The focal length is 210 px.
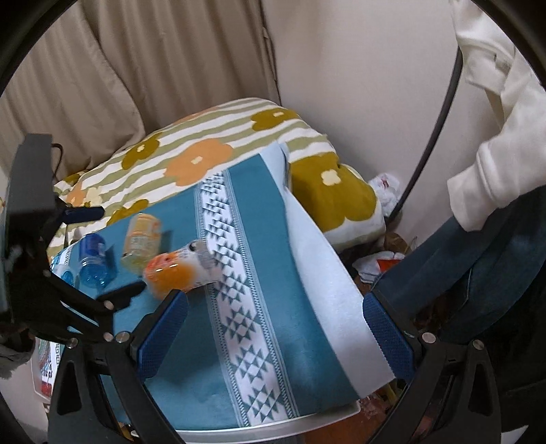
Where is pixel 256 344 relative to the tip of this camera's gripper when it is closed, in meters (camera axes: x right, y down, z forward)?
(-0.020, 0.088, 0.082)

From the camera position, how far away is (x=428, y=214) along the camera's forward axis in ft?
1.818

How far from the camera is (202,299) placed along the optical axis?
0.251 meters

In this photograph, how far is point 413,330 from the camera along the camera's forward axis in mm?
68

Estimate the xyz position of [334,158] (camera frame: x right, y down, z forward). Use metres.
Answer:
(0.169, -0.210, 0.547)

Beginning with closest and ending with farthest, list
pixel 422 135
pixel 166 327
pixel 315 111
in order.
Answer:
pixel 166 327, pixel 422 135, pixel 315 111

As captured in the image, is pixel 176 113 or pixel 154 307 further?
pixel 176 113

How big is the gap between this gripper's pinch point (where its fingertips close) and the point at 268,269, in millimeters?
135

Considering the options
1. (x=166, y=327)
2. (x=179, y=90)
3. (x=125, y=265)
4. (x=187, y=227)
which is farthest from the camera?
(x=179, y=90)

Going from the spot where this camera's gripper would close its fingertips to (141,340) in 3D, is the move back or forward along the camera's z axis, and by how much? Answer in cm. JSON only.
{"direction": "back", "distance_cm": 6.6}

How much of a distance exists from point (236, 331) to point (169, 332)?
0.155 m

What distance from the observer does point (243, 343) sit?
21.4 centimetres

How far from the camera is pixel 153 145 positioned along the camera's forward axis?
0.873m

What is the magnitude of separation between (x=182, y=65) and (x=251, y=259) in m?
1.318

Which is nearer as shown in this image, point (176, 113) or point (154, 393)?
point (154, 393)

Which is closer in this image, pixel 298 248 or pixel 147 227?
pixel 298 248

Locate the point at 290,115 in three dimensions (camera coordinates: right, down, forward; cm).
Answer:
(7.2, -51.3, 81.8)

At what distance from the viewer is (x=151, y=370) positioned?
61 millimetres

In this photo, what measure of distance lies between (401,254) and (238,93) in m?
1.327

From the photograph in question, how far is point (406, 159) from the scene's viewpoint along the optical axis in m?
0.545

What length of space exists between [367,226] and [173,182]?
66.0 centimetres

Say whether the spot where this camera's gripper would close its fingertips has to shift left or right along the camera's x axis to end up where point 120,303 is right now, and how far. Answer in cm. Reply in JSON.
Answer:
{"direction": "left", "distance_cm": 12.0}

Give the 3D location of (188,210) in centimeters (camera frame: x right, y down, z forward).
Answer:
(-14.8, -3.9, 34.4)

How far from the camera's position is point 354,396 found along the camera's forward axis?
0.515 feet

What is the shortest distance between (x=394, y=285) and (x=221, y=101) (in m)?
1.402

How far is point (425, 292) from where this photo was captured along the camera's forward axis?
0.229 meters

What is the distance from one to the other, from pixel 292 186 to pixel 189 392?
0.451 m
